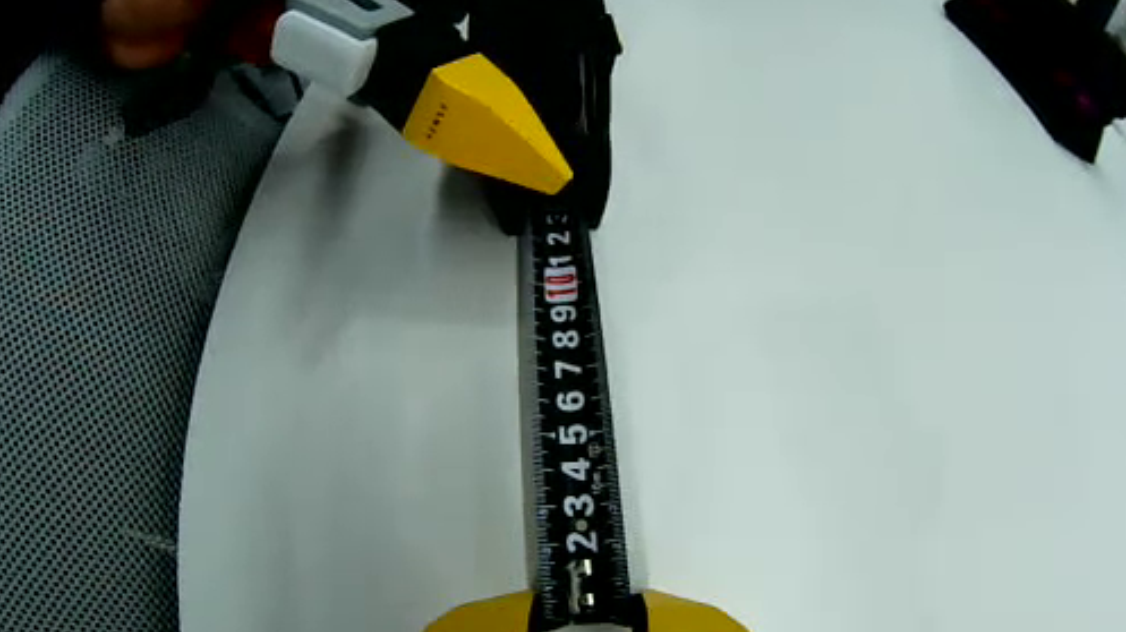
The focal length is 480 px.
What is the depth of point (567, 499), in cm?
11.6
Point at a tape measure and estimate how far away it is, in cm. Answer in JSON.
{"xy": [578, 537], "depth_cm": 11.2}
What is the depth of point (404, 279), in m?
0.17
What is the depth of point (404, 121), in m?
0.12
